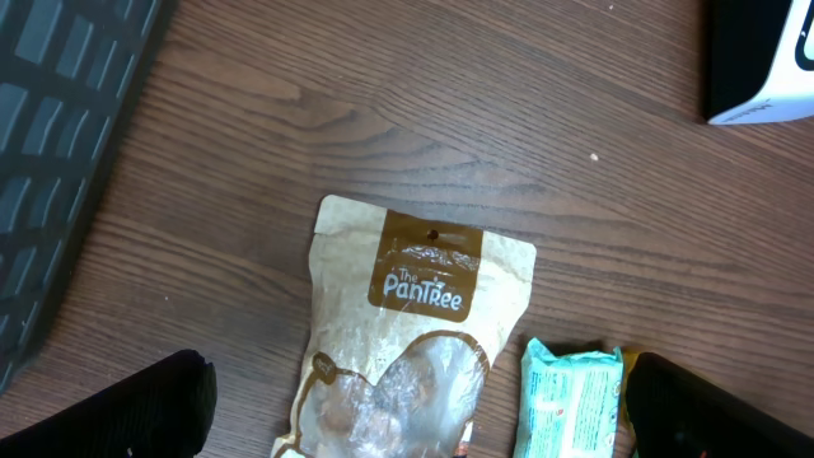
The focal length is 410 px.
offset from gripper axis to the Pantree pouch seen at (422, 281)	1.0 centimeters right; 7.7 centimeters down
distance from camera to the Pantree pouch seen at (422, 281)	27.0 centimeters
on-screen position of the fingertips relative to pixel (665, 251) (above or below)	below
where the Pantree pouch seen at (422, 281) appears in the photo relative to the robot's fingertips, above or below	above
